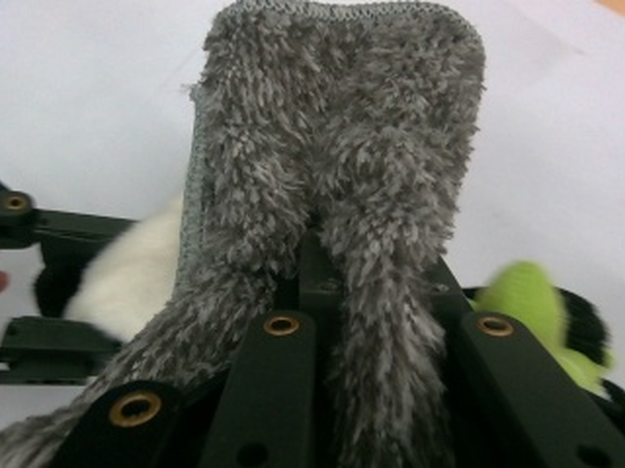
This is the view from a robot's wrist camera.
estimated depth of the grey cloth located at (344, 147): 90 mm
the point at (57, 361) observed depth: 120 mm
the point at (360, 92) camera range: 96 mm
the point at (555, 394) depth from viewpoint: 54 mm
the point at (555, 394) / the grey cloth located at (344, 147) distance: 59 mm
depth reading for the point at (456, 408): 70 mm
the point at (612, 213) z-depth: 215 mm
the point at (618, 275) or the point at (276, 172) in front: the point at (276, 172)
